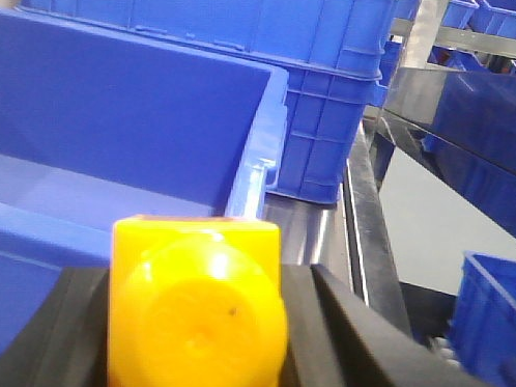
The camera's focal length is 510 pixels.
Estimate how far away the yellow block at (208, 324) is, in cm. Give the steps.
Physical size ≈ 2.9 cm
Endpoints: (108, 324), (287, 324)
Apparent size = 287 − 108 = 179 px
Distance from the camera = focal length × physical size ÷ apparent size = 510 × 2.9 ÷ 179 = 8.3 cm
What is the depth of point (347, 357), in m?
0.085
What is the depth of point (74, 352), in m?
0.085
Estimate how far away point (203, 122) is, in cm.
53.8
